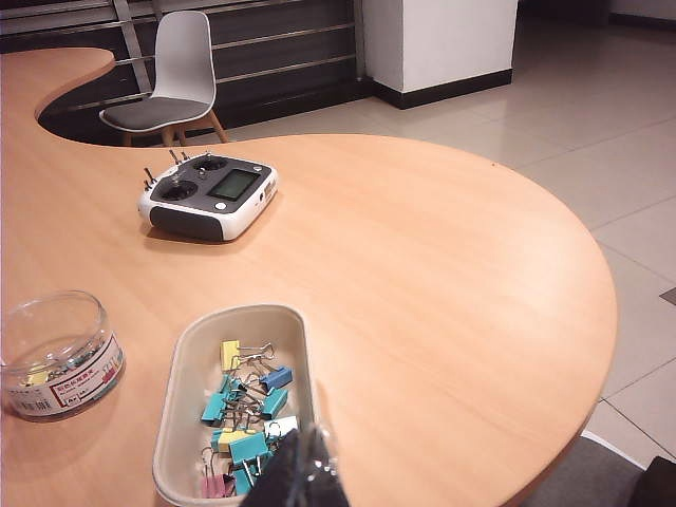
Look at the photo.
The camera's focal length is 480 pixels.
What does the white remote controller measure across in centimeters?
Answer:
About 16.4 cm, judging by the image.
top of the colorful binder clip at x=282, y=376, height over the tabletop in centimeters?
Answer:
Its top is 1.6 cm up.
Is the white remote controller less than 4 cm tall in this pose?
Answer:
No.
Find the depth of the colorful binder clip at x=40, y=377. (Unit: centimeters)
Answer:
Approximately 39.7 cm.
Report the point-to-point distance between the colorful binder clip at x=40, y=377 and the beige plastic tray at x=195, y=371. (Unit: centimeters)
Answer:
It's about 12.3 cm.
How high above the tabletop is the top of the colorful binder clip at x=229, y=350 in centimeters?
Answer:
It reaches 2.8 cm.
